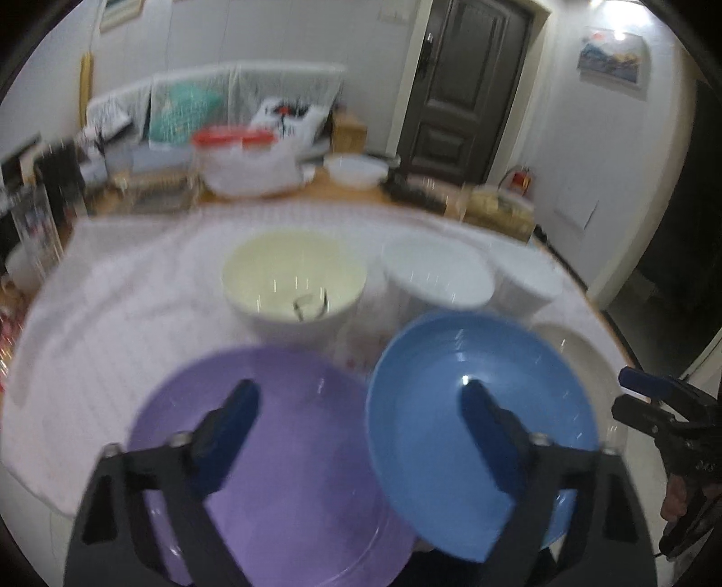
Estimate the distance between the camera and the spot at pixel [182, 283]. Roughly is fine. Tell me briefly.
0.26 meters, roughly.
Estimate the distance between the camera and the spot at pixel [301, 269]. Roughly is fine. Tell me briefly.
0.26 meters, roughly.
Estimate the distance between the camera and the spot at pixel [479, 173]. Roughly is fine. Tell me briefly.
2.03 meters, roughly.
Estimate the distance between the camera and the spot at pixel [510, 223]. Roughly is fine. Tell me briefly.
0.47 meters, roughly.
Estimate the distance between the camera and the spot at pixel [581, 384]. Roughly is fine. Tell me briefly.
0.18 meters, roughly.
